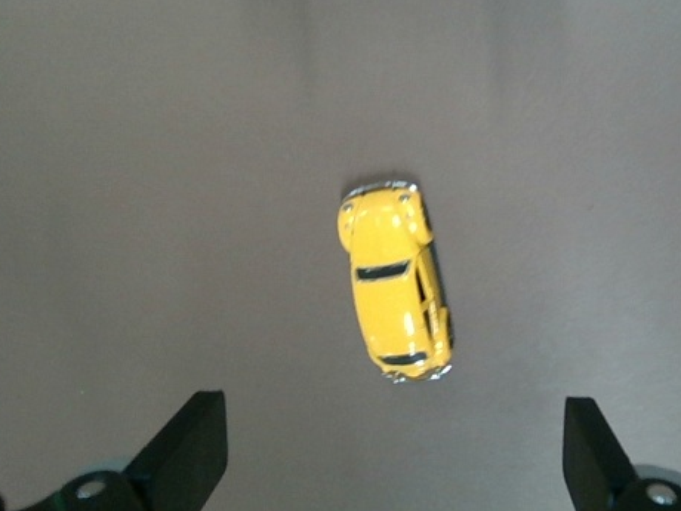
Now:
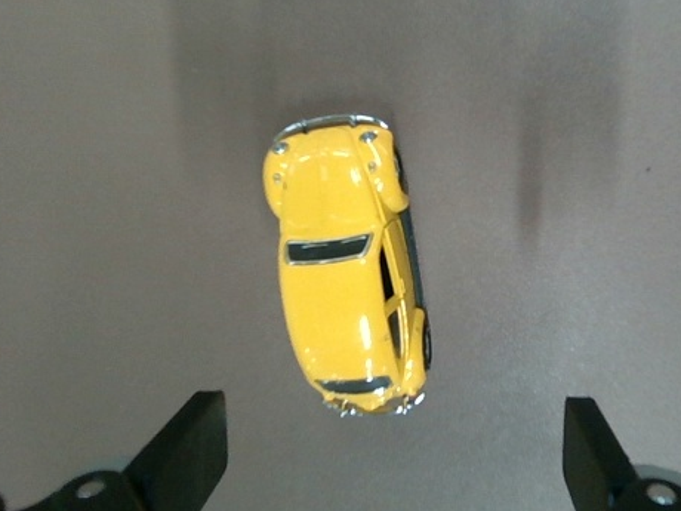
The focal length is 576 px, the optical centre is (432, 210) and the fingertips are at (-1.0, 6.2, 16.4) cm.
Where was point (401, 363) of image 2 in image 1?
[434, 344]
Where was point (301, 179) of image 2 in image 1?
[362, 227]
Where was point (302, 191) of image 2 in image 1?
[363, 235]
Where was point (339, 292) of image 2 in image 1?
[390, 299]
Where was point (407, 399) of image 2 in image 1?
[439, 369]
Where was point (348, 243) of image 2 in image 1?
[395, 267]
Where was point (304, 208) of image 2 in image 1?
[365, 245]
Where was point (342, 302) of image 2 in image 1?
[393, 305]
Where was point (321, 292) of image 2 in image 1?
[379, 299]
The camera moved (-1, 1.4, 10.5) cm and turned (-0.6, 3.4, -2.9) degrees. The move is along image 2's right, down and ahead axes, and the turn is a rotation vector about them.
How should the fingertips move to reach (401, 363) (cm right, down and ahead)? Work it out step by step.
Same point in image 1: (434, 344)
Lens distortion: small
With the camera's turn undone = (434, 344) rotated by (0.6, -3.4, 2.9) degrees = (393, 337)
Shift in y = 337 - 363 = -26 px
Pixels from centre = 337 - 210 = 127 px
Depth = (focal length * move down - pixels from centre * move ahead) / shift = (576 * 1.4 - 127 * 10.5) / (-26) = (806.4 - 1333.5) / (-26) = -527.1 / (-26) = 20.3 cm
Right of the camera = (x - centre x) * depth / focal length = (401 - 432) * 20.3 / 576 = -1.1 cm
Down from the camera = (y - centre y) * depth / focal length = (363 - 210) * 20.3 / 576 = 5.4 cm
Offset = (right, down, depth) - fingertips = (-1.1, 5.4, 20.3) - (-1.0, 6.2, 16.4) = (-0.1, -0.8, 3.9) cm
Between the fingers? no
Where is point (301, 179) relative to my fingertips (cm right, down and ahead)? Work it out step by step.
Same point in image 1: (362, 227)
Lens distortion: small
With the camera's turn undone = (362, 227) rotated by (0.6, -3.4, 2.9) degrees = (326, 217)
Shift in y = 217 - 179 = 38 px
Pixels from centre = 217 - 210 = 7 px
Depth = (focal length * move down - pixels from centre * move ahead) / shift = (576 * 1.4 - 7 * 10.5) / 38 = (806.4 - 73.5) / 38 = 732.9 / 38 = 19.3 cm
Right of the camera = (x - centre x) * depth / focal length = (301 - 432) * 19.3 / 576 = -4.4 cm
Down from the camera = (y - centre y) * depth / focal length = (179 - 210) * 19.3 / 576 = -1.0 cm
Offset = (right, down, depth) - fingertips = (-4.4, -1.0, 19.3) - (-1.0, 6.2, 16.4) = (-3.4, -7.2, 2.9) cm
Between the fingers? no
